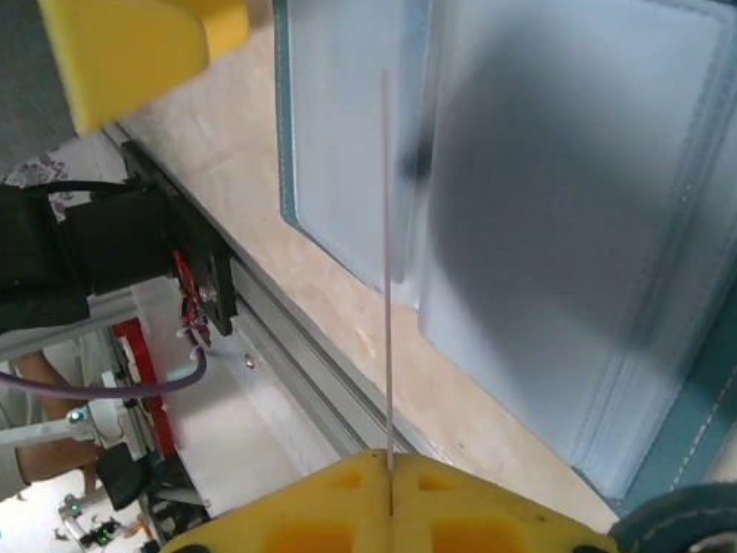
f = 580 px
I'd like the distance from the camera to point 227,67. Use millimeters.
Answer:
250 millimeters.
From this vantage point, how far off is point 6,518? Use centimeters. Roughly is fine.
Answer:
393 centimeters.
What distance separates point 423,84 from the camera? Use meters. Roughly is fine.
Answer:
0.13 meters.
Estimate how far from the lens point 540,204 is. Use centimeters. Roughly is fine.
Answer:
11 centimeters.
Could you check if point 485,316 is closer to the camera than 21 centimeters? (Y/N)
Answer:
Y.
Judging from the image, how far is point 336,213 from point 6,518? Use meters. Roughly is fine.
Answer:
4.73 meters.
